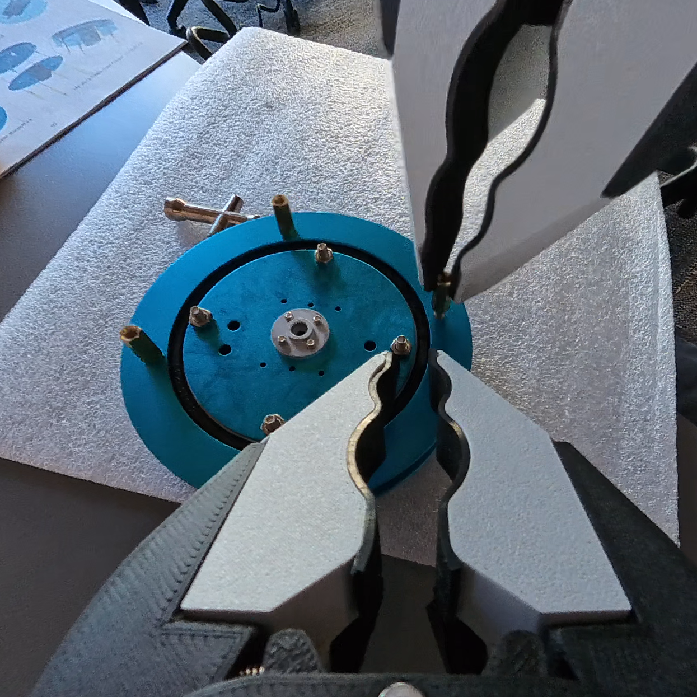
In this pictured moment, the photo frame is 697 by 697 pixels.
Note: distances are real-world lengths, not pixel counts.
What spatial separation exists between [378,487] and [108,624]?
0.09m

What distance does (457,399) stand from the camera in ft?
0.35

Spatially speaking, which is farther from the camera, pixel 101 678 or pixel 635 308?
pixel 635 308

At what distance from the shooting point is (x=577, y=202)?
10.0 cm

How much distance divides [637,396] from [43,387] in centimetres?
23.7

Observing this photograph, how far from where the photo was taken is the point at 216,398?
6.19 inches

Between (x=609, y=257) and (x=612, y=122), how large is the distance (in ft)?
0.42

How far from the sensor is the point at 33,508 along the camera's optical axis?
17.9cm

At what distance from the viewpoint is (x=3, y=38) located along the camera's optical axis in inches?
14.20

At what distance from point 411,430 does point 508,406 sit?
4.8cm

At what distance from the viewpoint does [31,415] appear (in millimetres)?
198

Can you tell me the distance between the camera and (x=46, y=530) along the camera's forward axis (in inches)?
6.82

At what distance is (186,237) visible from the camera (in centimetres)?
24.0

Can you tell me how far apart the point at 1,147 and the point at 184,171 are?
0.11m

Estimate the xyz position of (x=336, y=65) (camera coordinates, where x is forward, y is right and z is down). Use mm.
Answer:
(319, -2, -180)

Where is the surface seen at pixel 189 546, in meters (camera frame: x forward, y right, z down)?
(0.075, -0.025, 0.033)

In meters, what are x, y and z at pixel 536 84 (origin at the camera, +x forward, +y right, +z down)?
(0.143, 0.060, -0.081)

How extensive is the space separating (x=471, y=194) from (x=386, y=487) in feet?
0.53

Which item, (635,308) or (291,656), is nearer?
(291,656)

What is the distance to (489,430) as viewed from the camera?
0.308ft
